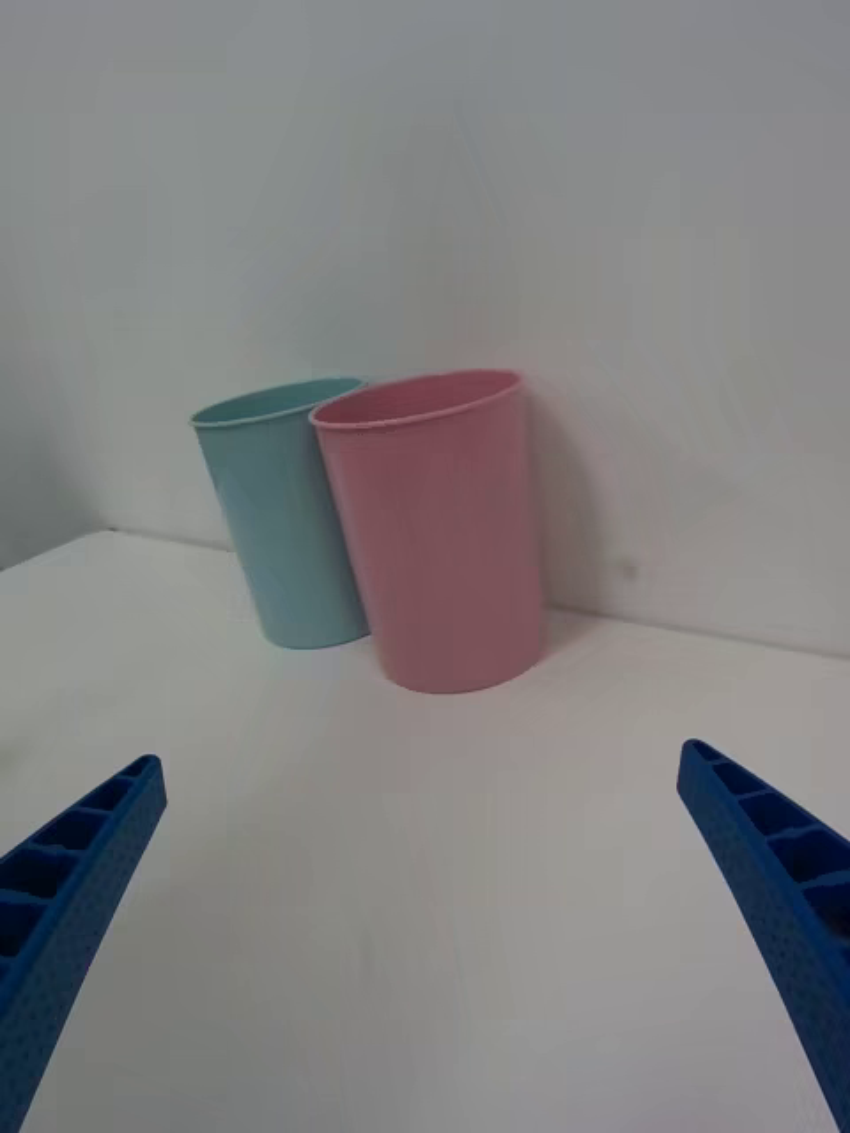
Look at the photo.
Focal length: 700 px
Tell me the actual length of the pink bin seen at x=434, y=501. 26.9 cm
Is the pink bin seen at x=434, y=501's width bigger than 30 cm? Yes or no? No
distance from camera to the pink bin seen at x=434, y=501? 48.1 cm
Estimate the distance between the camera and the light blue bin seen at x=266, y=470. 57.5 cm
